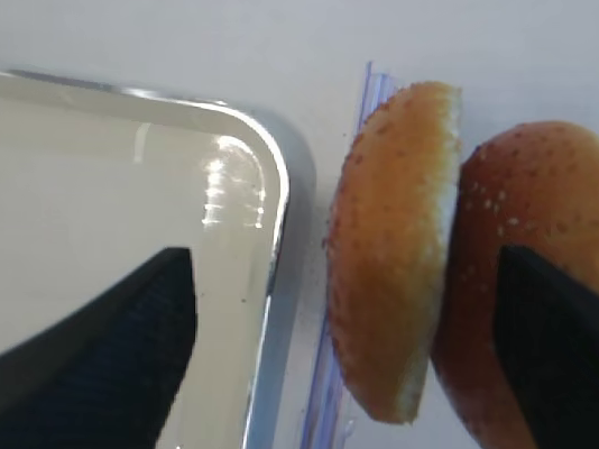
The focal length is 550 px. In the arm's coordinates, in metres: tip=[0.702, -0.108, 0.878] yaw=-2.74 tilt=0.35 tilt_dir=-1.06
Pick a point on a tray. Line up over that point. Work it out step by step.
Tray: at (106, 175)
Going straight down, the gripper lands at: (345, 282)
Error right in the image ≈ -0.093 m
Error up in the image ≈ 0.019 m
Image right, in the arm's axes = (cos(yaw), sin(yaw)) = (cos(-2.74), sin(-2.74)) = (-0.920, -0.391)
Image up, in the arm's axes = (-sin(yaw), cos(yaw)) = (0.391, -0.920)
Move = error right × image right + error up × image up = -0.093 × (-0.920, -0.391) + 0.019 × (0.391, -0.920) = (0.093, 0.019) m
Target = tip + move = (0.702, -0.108) + (0.093, 0.019) = (0.795, -0.089) m
Distance to move = √(0.093² + 0.019²) = 0.095 m
Lined up already (within 0.02 m)? 0.095 ≥ 0.02, so no
